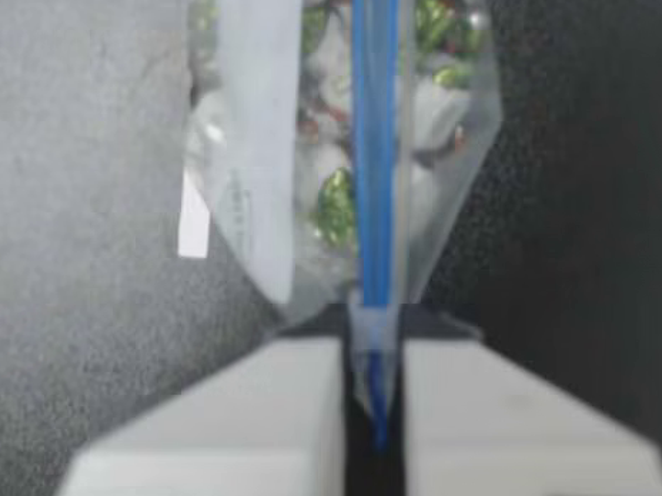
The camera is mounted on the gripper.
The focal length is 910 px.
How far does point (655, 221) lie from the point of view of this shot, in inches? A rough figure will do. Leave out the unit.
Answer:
9
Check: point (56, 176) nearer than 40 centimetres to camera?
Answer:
Yes
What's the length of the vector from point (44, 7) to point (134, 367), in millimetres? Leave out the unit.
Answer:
88
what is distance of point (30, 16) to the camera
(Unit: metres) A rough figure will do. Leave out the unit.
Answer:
0.22
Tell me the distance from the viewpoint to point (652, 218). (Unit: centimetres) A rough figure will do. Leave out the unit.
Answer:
24
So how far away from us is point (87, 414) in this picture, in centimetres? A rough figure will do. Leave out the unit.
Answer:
22
